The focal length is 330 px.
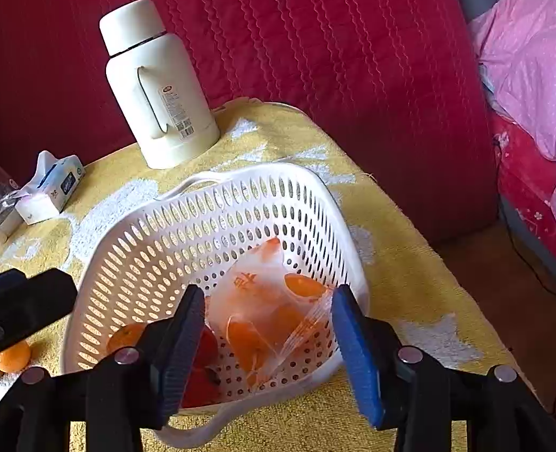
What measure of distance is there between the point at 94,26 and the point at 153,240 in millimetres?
933

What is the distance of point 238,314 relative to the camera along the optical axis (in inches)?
6.73

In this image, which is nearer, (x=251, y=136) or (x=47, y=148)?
(x=251, y=136)

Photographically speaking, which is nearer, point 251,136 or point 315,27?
point 251,136

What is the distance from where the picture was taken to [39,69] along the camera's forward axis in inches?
30.93

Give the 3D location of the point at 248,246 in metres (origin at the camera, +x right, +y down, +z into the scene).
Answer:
(-0.023, 0.015, 0.252)

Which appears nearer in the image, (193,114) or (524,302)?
(193,114)

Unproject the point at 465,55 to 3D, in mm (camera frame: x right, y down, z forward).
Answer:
(622, -546, 841)

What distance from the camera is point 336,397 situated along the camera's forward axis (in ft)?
0.54

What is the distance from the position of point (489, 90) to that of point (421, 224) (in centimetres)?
56.4

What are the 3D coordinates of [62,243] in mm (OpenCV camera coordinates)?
(-283, 27, 366)

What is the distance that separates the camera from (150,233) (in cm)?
24.0

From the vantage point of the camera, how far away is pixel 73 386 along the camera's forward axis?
0.222 feet

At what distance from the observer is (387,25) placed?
813 mm

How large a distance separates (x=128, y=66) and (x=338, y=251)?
0.37 meters

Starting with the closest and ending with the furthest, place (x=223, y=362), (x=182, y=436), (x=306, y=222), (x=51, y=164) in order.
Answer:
1. (x=182, y=436)
2. (x=223, y=362)
3. (x=306, y=222)
4. (x=51, y=164)

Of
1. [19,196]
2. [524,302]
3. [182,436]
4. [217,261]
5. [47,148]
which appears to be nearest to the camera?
[182,436]

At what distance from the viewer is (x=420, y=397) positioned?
6.3 centimetres

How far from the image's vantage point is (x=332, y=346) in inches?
6.28

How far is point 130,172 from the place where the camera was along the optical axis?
487 mm

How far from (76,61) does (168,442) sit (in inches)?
43.08

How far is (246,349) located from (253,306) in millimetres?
24

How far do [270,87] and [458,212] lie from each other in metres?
0.78
